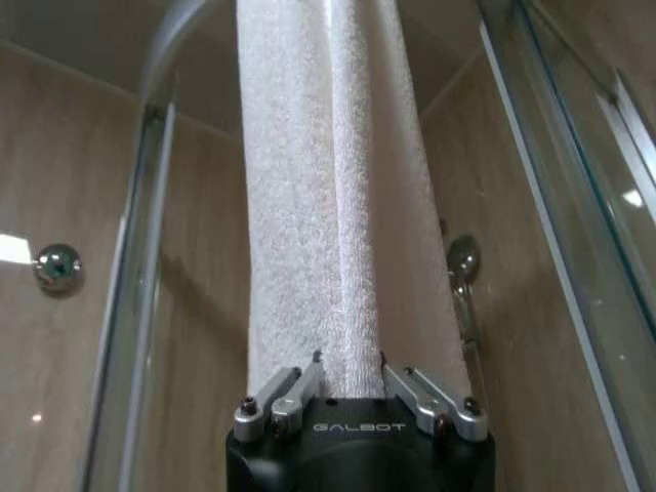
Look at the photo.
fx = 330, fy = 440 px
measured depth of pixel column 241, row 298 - 32.7in
